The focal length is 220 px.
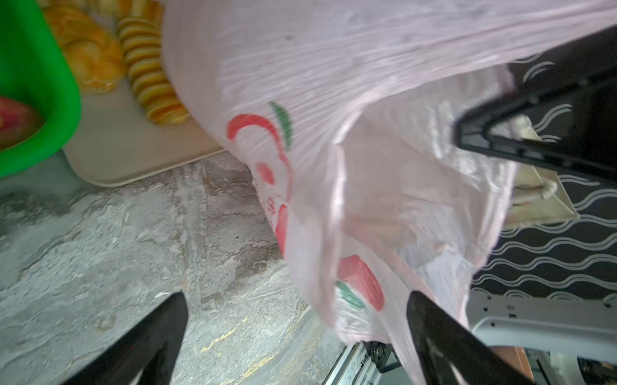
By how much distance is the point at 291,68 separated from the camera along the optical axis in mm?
111

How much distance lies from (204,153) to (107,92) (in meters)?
0.132

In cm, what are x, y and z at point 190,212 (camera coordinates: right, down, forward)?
(-16.3, 2.5, 30.3)

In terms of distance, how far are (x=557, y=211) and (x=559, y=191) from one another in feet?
0.101

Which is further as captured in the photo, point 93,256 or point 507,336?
point 507,336

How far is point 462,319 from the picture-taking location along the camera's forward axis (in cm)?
15.5

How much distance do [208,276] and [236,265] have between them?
0.040m

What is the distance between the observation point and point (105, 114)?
26.2cm

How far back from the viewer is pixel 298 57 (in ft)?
0.352

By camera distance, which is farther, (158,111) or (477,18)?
(158,111)

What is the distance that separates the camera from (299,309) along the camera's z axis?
0.372 m

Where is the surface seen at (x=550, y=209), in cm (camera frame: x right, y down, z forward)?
(37.2, 2.3, 36.6)

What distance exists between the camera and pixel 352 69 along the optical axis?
101 millimetres

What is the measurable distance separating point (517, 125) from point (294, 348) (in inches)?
14.35

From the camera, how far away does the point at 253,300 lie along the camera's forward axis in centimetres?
32.8

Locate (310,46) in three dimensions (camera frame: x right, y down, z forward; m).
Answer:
(0.001, -0.066, 0.103)

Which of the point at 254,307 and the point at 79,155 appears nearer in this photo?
the point at 79,155

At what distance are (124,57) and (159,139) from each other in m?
0.103

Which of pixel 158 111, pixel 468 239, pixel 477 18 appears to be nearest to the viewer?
pixel 477 18

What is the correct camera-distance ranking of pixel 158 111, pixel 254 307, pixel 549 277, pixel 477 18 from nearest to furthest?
pixel 477 18
pixel 158 111
pixel 254 307
pixel 549 277

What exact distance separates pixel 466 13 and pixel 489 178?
89mm

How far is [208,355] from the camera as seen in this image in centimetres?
27.9

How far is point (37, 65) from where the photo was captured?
180mm
